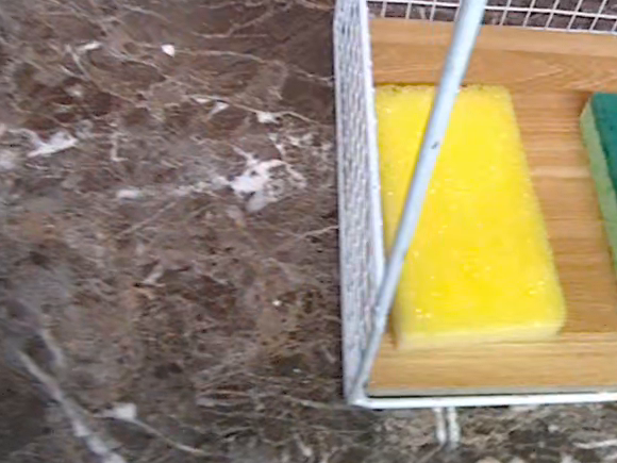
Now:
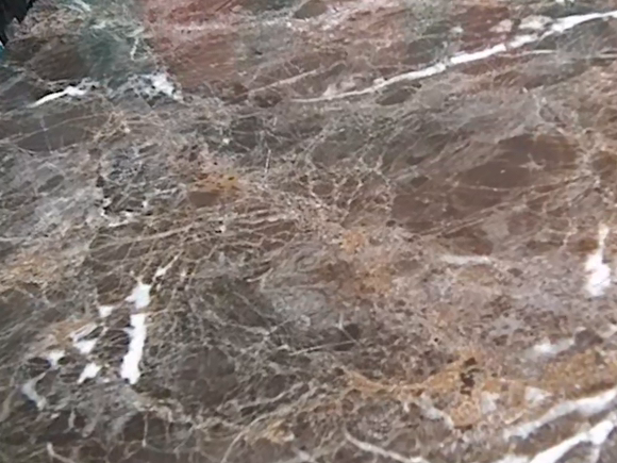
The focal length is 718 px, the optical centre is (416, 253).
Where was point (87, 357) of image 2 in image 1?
out of view
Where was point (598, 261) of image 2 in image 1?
out of view
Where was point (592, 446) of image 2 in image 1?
out of view
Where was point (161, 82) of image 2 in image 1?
out of view
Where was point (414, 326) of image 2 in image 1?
out of view
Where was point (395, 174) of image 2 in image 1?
out of view
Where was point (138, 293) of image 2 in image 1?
out of view
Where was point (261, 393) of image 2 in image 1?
out of view
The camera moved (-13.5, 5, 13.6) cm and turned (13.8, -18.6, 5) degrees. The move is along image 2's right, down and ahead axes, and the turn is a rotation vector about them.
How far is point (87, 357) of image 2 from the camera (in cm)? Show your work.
Same point in image 1: out of view, so can't triangulate
Estimated depth ≈ 23.2 cm
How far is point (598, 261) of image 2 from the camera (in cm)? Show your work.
Same point in image 1: out of view, so can't triangulate
Estimated depth ≈ 22.5 cm
